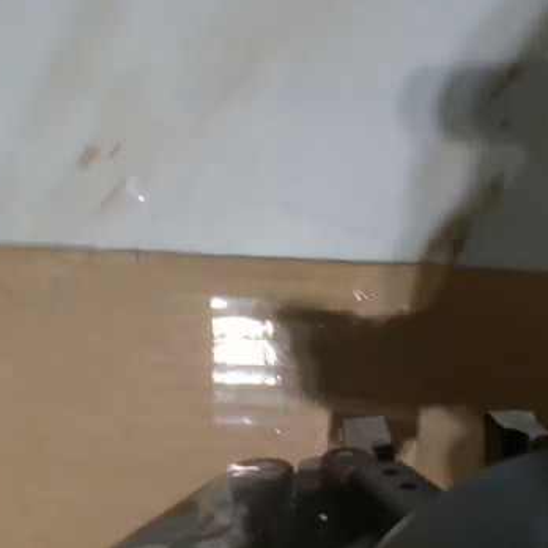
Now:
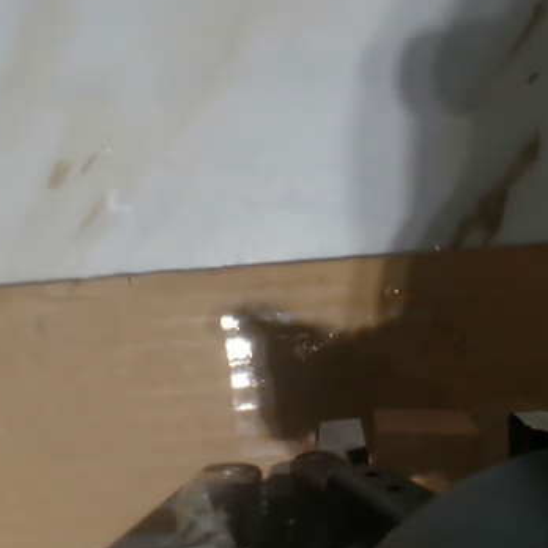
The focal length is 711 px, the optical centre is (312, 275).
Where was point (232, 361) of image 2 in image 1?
[217, 337]
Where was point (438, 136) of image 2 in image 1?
[419, 165]
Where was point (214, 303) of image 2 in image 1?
[209, 285]
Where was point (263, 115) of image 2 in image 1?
[271, 129]
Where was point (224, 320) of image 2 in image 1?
[214, 300]
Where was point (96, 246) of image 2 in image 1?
[113, 223]
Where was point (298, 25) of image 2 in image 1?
[310, 56]
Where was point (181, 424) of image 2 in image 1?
[167, 386]
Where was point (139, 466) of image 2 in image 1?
[126, 418]
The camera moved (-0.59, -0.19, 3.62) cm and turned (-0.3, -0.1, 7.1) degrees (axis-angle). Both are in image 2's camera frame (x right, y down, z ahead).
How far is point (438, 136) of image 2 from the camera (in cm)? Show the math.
Same point in image 1: (419, 165)
Lens distortion: small
Corrected for the turn = (419, 165) rotated by (0.3, 0.1, -7.1) degrees = (406, 149)
Parallax in x = 406 - 438 = -32 px
Pixels from centre = 406 - 312 = 94 px
Depth = (focal length * move right - pixels from centre * move ahead) / parallax = (711 * (-0.59) - 94 * 3.62) / (-32) = (-419.49 - 340.28) / (-32) = -759.77 / (-32) = 23.7 cm
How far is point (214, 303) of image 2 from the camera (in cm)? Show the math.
Same point in image 1: (209, 285)
Lens distortion: small
Corrected for the turn = (209, 285) rotated by (0.3, 0.1, -7.1) degrees = (212, 294)
Parallax in y = 294 - 303 = -9 px, too small to triangulate
Depth by eye ~ 23.7 cm
